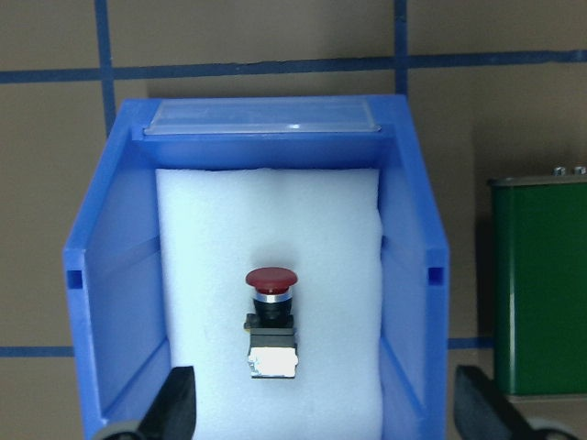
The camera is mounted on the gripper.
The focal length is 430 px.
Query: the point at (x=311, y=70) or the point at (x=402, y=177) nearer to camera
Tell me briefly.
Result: Should be the point at (x=402, y=177).
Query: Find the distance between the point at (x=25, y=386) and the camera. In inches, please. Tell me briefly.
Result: Roughly 14.9 inches.
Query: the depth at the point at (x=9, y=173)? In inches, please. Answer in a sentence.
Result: It's roughly 14.0 inches from the lens.
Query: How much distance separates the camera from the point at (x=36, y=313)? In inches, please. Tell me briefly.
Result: Estimated at 14.6 inches.
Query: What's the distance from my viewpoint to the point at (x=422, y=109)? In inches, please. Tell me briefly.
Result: 13.6 inches or so.
